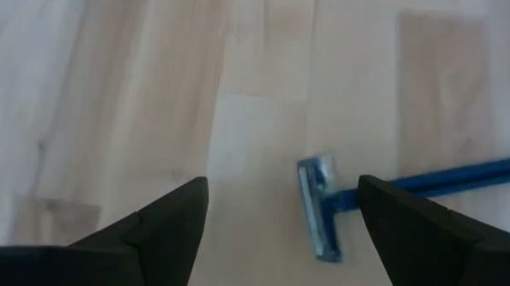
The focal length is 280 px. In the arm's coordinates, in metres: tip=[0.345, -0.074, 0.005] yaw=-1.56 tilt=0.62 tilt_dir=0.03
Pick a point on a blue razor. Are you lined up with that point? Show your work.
Blue razor: at (318, 208)
Where the gripper would land, going straight down: (284, 186)
Gap right in the image ≈ 0.015 m
Gap up in the image ≈ -0.009 m
Image right, in the arm's axes = (cos(yaw), sin(yaw)) = (cos(-1.56), sin(-1.56)) = (0.011, -1.000)
Image up, in the arm's axes = (-sin(yaw), cos(yaw)) = (1.000, 0.011)
Move = gap right * image right + gap up * image up = 0.015 * (0.011, -1.000) + (-0.009) * (1.000, 0.011) = (-0.009, -0.015) m
Goal = tip + move = (0.345, -0.074) + (-0.009, -0.015) = (0.336, -0.089) m
Length of the move = sqrt((-0.009)^2 + (-0.015)^2) = 0.017 m
Lined up (within 0.02 m)? 0.017 < 0.02, so yes
